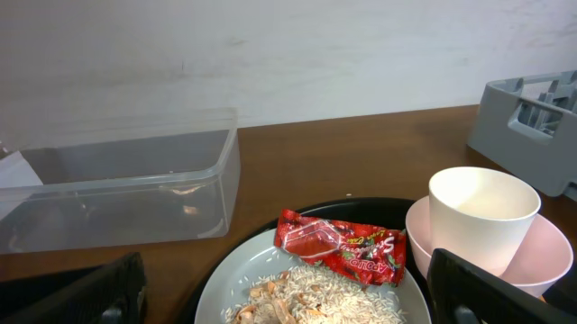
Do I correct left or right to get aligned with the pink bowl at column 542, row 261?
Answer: Right, I think.
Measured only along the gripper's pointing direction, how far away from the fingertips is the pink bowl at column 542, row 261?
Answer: I'd say 11.2 cm.
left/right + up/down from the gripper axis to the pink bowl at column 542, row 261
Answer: Move the gripper 21.4 cm to the right and 11.0 cm down.
